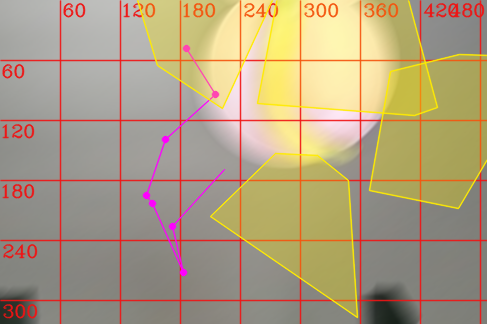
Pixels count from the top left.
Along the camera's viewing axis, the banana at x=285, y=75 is 58 cm out.
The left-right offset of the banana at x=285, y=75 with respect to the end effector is 6 cm right.
